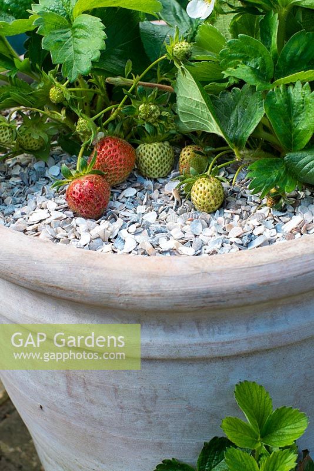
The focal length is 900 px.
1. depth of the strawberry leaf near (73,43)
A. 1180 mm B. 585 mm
B.
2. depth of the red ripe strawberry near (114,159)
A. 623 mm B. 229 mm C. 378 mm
A.
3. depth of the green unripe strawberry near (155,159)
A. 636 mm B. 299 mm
A.
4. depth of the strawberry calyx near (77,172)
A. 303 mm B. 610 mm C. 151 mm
B.
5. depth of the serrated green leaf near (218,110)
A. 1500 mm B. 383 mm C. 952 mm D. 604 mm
D.
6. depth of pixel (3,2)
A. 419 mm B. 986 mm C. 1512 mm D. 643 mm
D.
